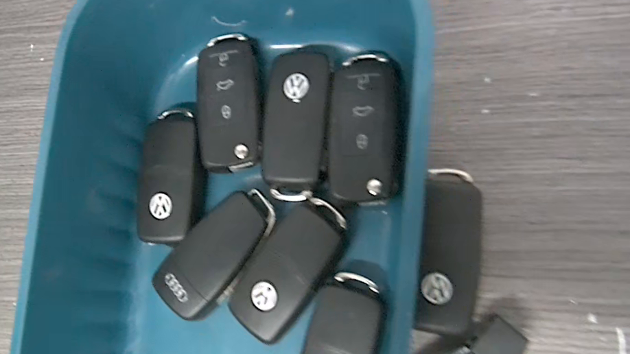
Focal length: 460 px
The real width of the black VW key at pixel (227, 61) is roughly 3 centimetres.
The estimate for the length of the black VW key at pixel (227, 61) is 7 centimetres.
